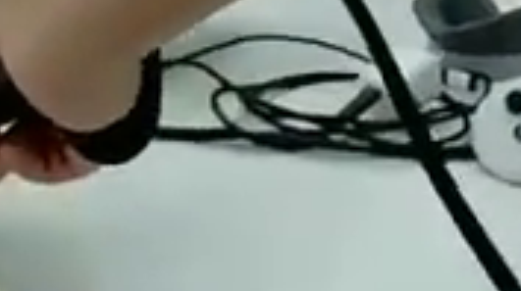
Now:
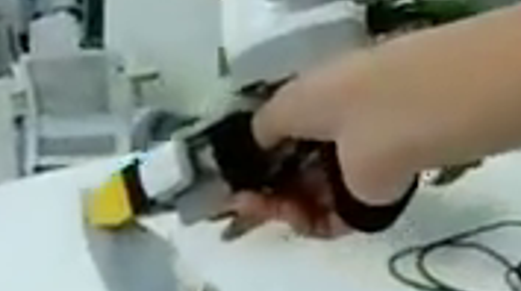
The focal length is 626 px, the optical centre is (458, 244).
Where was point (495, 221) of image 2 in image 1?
[232, 38]
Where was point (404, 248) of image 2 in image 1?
hidden
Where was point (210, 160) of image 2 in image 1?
moved
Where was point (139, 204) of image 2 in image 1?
moved
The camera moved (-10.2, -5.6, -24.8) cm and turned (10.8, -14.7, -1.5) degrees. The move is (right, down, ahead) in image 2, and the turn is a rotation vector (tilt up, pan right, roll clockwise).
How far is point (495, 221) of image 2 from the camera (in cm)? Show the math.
Same point in image 1: (232, 38)
Lens distortion: too large to triangulate
Depth by eye ≈ 86.8 cm
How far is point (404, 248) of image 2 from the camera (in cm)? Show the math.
Same point in image 1: hidden, so can't triangulate
Depth by eye ≈ 74.8 cm
